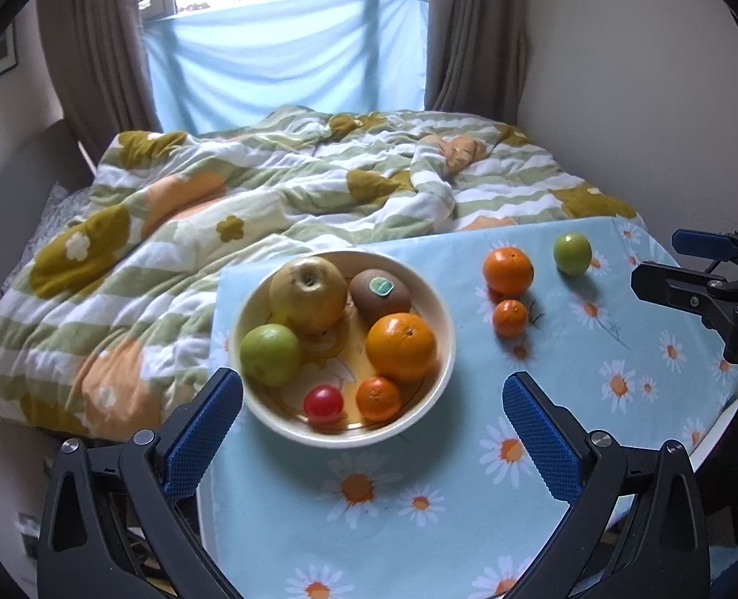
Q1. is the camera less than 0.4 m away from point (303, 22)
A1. nope

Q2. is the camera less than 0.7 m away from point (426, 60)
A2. nope

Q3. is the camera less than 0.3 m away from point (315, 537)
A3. yep

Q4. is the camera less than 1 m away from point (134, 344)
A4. yep

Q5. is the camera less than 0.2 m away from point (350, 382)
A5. nope

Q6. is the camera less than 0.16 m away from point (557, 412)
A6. yep

